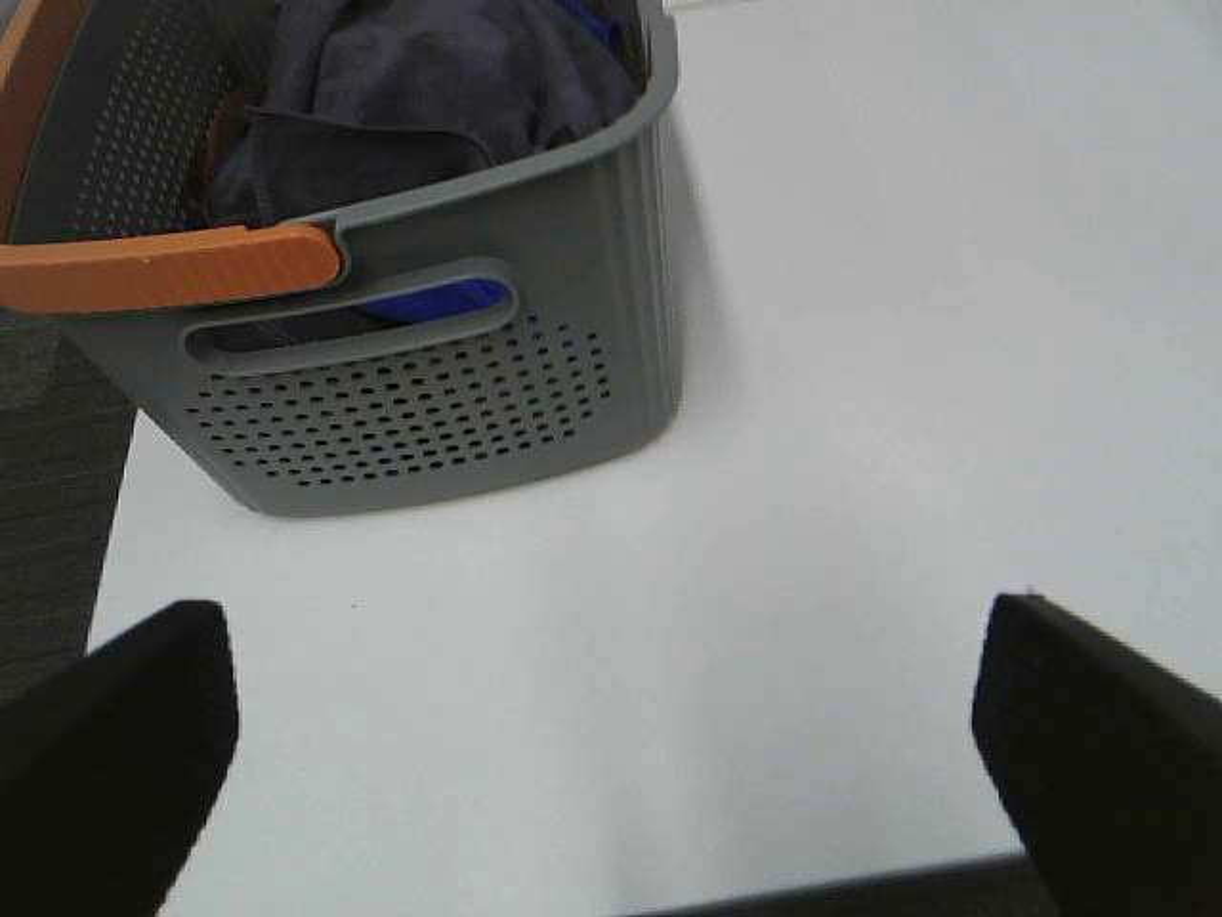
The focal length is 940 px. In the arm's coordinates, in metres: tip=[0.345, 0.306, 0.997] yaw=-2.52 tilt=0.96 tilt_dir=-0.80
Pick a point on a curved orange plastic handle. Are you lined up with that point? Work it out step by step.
Curved orange plastic handle: at (172, 266)
Going straight down, the gripper lands at: (735, 903)
Error right in the image: about -0.151 m
Error up in the image: about 0.161 m
Image right, in the arm's axes = (cos(yaw), sin(yaw)) = (cos(-2.52), sin(-2.52)) = (-0.813, -0.582)
Image up, in the arm's axes = (-sin(yaw), cos(yaw)) = (0.582, -0.813)
Move = error right * image right + error up * image up = -0.151 * (-0.813, -0.582) + 0.161 * (0.582, -0.813) = (0.216, -0.043) m
Goal = tip + move = (0.345, 0.306) + (0.216, -0.043) = (0.561, 0.263) m
Distance to move = sqrt(0.216^2 + (-0.043)^2) = 0.220 m
Lined up (within 0.02 m)? 0.220 >= 0.02, so no
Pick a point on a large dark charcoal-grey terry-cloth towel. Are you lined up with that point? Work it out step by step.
Large dark charcoal-grey terry-cloth towel: at (430, 86)
Going straight down, the gripper lands at: (735, 903)
Error right in the image: about -0.125 m
Error up in the image: about 0.371 m
Image right, in the arm's axes = (cos(yaw), sin(yaw)) = (cos(-2.52), sin(-2.52)) = (-0.813, -0.582)
Image up, in the arm's axes = (-sin(yaw), cos(yaw)) = (0.582, -0.813)
Move = error right * image right + error up * image up = -0.125 * (-0.813, -0.582) + 0.371 * (0.582, -0.813) = (0.318, -0.229) m
Goal = tip + move = (0.345, 0.306) + (0.318, -0.229) = (0.663, 0.077) m
Distance to move = sqrt(0.318^2 + (-0.229)^2) = 0.392 m
Lined up (within 0.02 m)? 0.392 >= 0.02, so no
